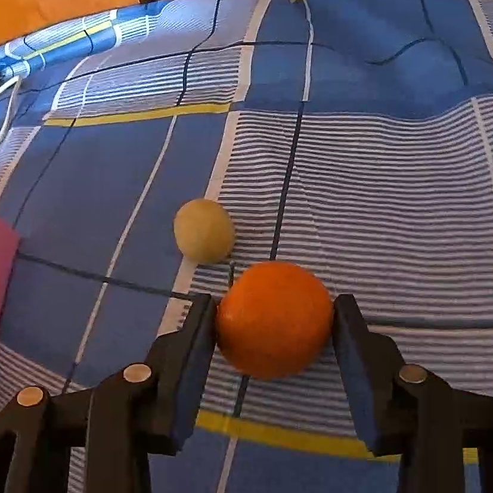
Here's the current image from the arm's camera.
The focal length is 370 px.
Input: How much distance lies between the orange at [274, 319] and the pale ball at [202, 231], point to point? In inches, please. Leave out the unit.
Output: 2.2
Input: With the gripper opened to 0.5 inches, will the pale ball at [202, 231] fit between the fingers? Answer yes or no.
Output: No
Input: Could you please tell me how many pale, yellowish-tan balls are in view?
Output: There is one pale, yellowish-tan ball in view.
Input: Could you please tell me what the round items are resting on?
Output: They are resting on a blue and white patterned cloth with yellow stripes.
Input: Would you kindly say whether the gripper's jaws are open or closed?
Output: The gripper's jaws are open, with space between them.
